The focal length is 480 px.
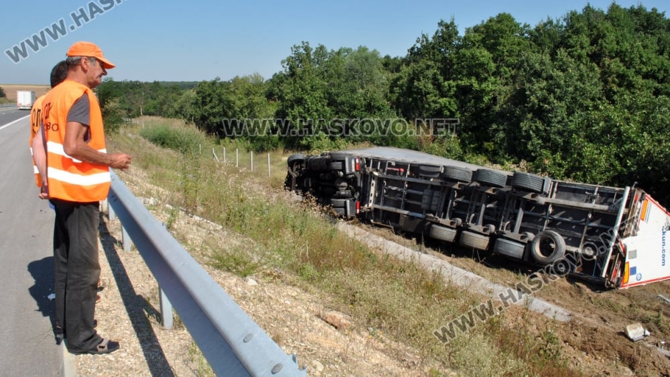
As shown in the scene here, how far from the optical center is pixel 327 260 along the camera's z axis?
5953 millimetres

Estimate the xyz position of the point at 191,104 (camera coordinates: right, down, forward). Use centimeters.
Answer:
(-1220, -708, 4112)

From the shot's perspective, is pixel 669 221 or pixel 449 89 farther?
pixel 449 89

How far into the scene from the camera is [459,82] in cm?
2894

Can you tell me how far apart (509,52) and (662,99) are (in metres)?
16.6

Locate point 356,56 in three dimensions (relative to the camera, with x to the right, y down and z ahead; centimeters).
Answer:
(217, -1318, 4825)

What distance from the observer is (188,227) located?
583 cm

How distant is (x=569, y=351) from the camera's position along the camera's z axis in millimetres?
6062

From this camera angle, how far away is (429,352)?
427 centimetres

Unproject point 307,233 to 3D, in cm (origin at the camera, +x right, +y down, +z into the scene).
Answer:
(-40, 64, 699)

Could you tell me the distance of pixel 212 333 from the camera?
7.42 feet

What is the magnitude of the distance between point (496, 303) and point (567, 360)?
1.61m

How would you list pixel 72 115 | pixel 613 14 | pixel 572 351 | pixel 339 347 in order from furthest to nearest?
pixel 613 14 > pixel 572 351 > pixel 339 347 > pixel 72 115

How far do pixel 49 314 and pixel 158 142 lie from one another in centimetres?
2186

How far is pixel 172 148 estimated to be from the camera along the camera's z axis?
23.1 metres

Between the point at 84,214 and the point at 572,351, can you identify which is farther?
the point at 572,351

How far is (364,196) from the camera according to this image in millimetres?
13266

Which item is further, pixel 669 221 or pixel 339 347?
pixel 669 221

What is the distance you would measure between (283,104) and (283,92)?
801mm

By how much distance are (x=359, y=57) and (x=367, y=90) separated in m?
17.9

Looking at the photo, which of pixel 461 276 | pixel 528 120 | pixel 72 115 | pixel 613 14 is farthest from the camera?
pixel 613 14

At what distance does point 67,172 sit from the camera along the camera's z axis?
2.89 metres

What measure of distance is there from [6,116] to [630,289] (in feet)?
112
